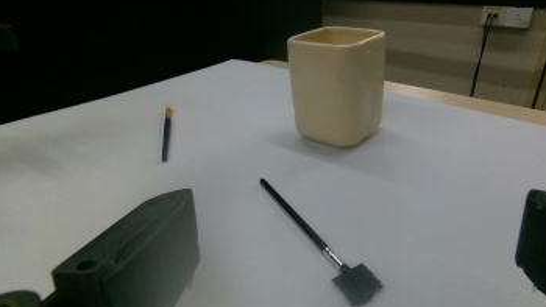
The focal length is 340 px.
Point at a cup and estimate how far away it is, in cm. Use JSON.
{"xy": [336, 84], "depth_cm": 32.5}
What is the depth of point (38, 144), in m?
0.42
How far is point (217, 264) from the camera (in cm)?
24.0
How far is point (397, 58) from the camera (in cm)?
158.2
